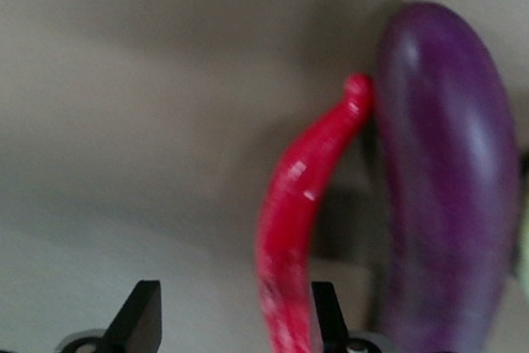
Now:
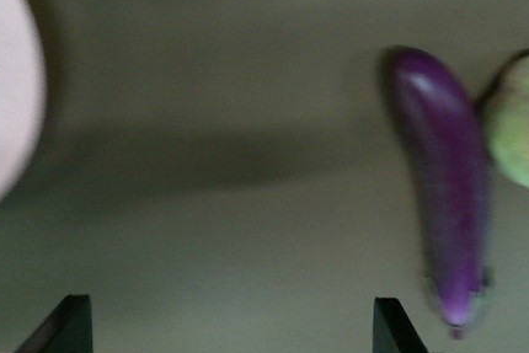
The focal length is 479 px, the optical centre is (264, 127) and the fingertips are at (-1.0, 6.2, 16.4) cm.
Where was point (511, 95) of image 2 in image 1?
out of view
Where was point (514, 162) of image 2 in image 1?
out of view
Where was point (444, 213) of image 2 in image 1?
[407, 315]
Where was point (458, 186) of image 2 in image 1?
[442, 279]
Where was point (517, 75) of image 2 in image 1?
out of view
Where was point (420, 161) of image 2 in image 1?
[386, 212]
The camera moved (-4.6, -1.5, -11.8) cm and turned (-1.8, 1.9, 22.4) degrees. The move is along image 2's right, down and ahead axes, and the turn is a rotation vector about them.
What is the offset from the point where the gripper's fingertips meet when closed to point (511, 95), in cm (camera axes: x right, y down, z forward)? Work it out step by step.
Match in image 1: out of view, so can't triangulate
Estimated depth ≈ 26.2 cm
Right of the camera = (x − centre x) × depth ÷ focal length = (511 − 264) × 26.2 ÷ 479 = 13.5 cm
Down from the camera = (y − centre y) × depth ÷ focal length = (95 − 127) × 26.2 ÷ 479 = -1.8 cm
From the fingertips = (right, down, depth) − fingertips = (13.5, -1.8, 26.2) − (-1.0, 6.2, 16.4) = (14.5, -8.0, 9.8) cm
If I closed now, would that point be between the fingertips? no
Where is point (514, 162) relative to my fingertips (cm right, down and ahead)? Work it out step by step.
Match in image 1: out of view, so can't triangulate
Estimated depth ≈ 25.8 cm
Right of the camera ≈ 13.6 cm
Down from the camera ≈ 2.0 cm
From the fingertips = (right, down, depth) − fingertips = (13.6, 2.0, 25.8) − (-1.0, 6.2, 16.4) = (14.6, -4.2, 9.4) cm
If I closed now, would that point be between the fingertips? no
